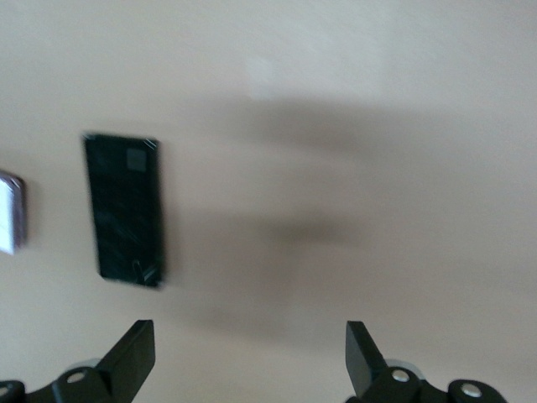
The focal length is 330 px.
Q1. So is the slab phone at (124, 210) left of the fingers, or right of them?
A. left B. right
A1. A. left

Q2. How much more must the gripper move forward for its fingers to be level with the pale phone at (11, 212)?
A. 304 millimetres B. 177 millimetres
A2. B. 177 millimetres

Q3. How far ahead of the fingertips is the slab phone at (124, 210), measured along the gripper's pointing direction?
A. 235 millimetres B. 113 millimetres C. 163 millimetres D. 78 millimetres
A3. C. 163 millimetres

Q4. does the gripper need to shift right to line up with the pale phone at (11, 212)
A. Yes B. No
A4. B. No

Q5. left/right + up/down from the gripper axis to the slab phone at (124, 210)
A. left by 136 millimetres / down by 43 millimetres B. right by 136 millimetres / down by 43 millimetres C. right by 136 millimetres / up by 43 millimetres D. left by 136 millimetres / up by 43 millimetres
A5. D. left by 136 millimetres / up by 43 millimetres

